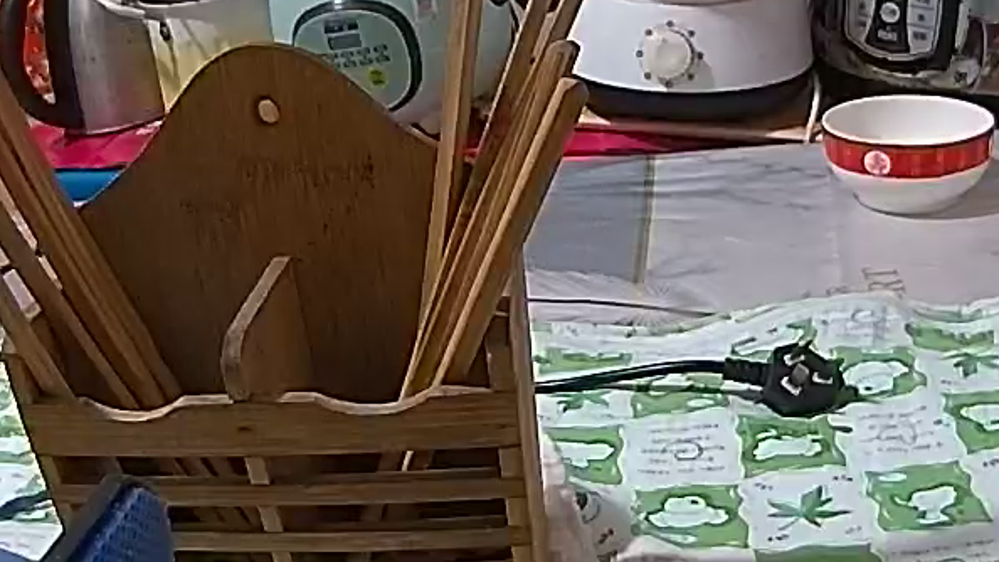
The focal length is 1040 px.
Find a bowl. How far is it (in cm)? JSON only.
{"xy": [903, 155], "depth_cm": 64.3}
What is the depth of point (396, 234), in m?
0.30
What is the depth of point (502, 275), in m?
0.24
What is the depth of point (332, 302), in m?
0.31
